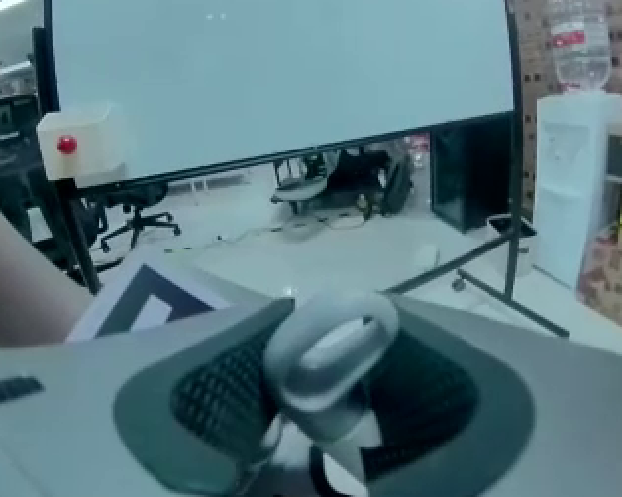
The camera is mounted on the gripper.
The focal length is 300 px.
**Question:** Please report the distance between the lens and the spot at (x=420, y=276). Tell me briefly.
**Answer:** Roughly 0.89 m from the viewpoint.

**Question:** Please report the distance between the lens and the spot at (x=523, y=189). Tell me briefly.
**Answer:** Roughly 1.65 m from the viewpoint.

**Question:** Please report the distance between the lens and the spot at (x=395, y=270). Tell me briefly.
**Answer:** Roughly 1.63 m from the viewpoint.

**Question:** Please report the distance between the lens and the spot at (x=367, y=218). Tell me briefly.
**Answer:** Roughly 2.24 m from the viewpoint.

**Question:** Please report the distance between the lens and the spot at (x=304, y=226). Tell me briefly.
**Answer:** Roughly 2.27 m from the viewpoint.

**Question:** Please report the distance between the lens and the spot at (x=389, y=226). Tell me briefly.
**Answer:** Roughly 2.08 m from the viewpoint.

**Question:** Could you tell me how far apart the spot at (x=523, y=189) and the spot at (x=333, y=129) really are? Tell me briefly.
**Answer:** 1.69 m or so.

